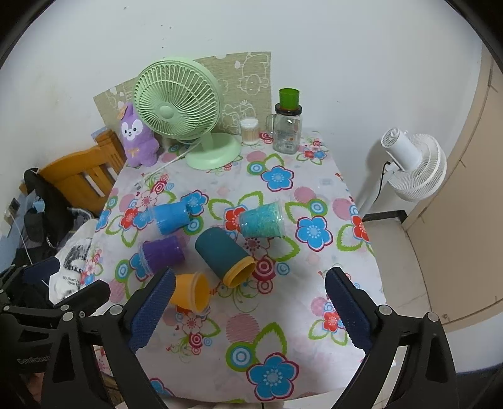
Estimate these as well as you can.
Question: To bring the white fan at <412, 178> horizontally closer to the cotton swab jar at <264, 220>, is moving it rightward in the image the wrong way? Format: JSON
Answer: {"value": "yes"}

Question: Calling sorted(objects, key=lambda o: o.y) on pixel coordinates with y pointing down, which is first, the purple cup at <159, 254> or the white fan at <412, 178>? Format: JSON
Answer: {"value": "the white fan"}

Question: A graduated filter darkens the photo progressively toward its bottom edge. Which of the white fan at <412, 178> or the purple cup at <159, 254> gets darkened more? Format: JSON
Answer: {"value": "the purple cup"}

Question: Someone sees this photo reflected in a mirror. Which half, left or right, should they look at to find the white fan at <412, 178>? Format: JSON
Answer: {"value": "left"}

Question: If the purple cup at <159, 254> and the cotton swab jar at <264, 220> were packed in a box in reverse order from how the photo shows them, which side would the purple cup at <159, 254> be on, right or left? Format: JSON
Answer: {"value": "right"}

